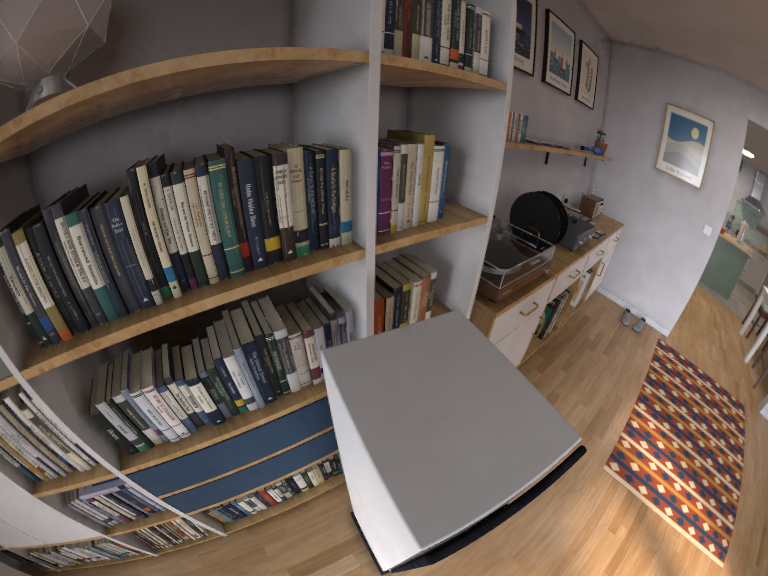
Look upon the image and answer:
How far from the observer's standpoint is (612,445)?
121.3 centimetres

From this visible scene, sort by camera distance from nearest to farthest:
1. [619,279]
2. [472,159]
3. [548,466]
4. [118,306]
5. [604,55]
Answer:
[548,466] < [118,306] < [472,159] < [604,55] < [619,279]

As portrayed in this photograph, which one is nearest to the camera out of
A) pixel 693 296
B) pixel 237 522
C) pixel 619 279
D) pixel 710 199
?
pixel 237 522

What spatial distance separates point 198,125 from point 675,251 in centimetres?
327.7

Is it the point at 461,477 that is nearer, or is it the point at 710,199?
the point at 461,477

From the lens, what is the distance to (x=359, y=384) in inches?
14.15

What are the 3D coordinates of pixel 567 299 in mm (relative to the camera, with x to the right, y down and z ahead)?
(1270, 80, 1795)

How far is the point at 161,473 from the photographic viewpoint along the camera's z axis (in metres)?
0.518

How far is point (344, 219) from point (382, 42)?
0.353 metres

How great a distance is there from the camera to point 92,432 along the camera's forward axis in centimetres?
39.7

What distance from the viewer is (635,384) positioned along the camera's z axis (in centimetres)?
155.8

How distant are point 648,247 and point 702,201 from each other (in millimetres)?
720

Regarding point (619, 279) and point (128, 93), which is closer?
point (128, 93)

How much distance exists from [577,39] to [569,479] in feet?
8.910

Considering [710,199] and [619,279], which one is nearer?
[710,199]

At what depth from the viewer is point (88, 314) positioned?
33.1 cm

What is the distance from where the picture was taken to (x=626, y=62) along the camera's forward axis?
1.454 m

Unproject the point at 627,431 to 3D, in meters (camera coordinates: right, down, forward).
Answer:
(1.514, 0.893, 1.263)

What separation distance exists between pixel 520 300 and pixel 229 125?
114.0cm

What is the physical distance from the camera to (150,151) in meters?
0.519

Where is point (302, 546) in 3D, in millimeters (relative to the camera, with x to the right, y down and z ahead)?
(-341, 1082, 885)

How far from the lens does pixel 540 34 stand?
1.043 m

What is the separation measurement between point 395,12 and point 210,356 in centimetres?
80.3
